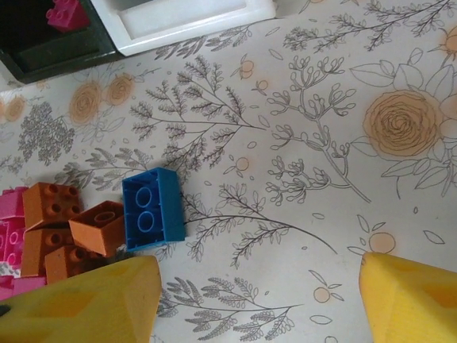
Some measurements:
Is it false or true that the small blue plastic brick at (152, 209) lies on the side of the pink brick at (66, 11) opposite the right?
false
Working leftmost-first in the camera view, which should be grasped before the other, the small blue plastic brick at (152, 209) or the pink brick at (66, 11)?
the pink brick
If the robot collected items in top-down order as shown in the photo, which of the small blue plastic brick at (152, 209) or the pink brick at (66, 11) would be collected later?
the small blue plastic brick
